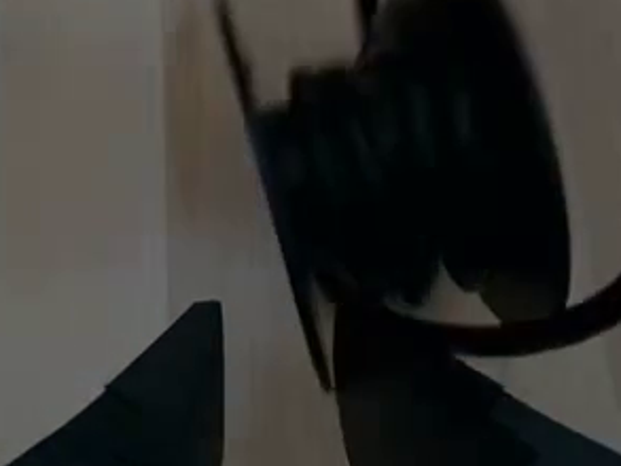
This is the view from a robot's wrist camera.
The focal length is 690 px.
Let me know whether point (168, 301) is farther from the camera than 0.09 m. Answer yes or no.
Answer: Yes.
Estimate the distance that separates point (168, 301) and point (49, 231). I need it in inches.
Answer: Just about 1.3 in.
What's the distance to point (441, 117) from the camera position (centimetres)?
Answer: It's about 10.5 cm away.
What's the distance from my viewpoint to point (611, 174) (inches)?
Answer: Maybe 5.9 in.
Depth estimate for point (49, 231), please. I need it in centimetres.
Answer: Estimated at 15.1 cm.
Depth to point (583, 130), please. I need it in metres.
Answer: Roughly 0.151 m from the viewpoint.
